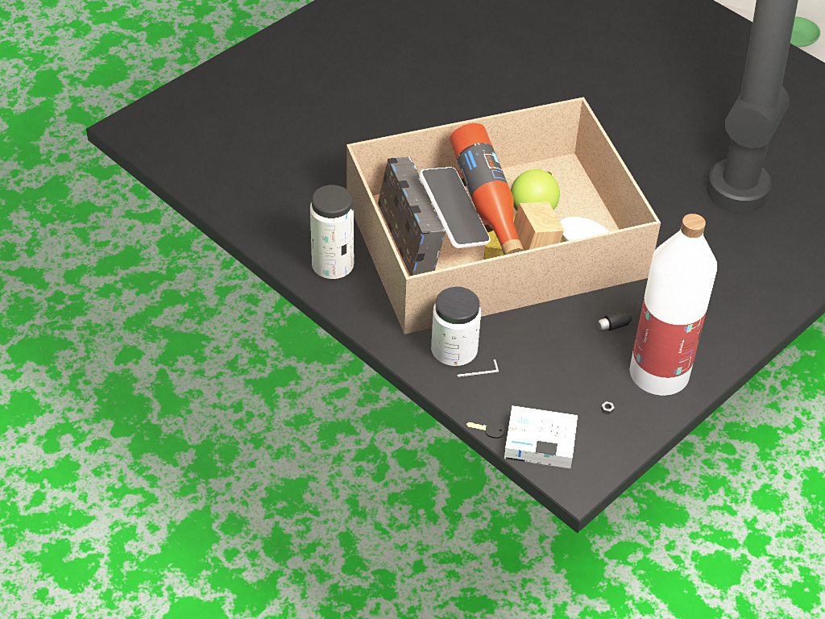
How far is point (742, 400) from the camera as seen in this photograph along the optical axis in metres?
3.35

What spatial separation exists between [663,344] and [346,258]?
0.51m

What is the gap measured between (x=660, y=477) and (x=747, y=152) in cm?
99.7

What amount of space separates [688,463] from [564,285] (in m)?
1.04

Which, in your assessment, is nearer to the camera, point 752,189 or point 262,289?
point 752,189

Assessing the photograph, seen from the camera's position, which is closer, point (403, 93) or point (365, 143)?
point (365, 143)

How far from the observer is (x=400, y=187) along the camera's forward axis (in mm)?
2357

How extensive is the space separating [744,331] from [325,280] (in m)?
0.64

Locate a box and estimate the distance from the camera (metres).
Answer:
(541, 437), 2.137 metres

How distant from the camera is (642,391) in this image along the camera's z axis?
2.23 m

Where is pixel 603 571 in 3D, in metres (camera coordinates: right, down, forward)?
(0.379, 0.522, 3.053)

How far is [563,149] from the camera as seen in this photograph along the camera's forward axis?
2550 millimetres

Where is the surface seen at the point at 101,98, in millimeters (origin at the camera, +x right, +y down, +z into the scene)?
(-805, -545, 3966)

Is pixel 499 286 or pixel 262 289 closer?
pixel 499 286

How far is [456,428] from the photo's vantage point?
2190mm

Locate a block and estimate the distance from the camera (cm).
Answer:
(537, 225), 230.6 cm

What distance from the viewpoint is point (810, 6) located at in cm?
331.9

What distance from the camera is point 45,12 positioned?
13.777 ft

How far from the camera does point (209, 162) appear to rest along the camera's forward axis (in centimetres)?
253.1
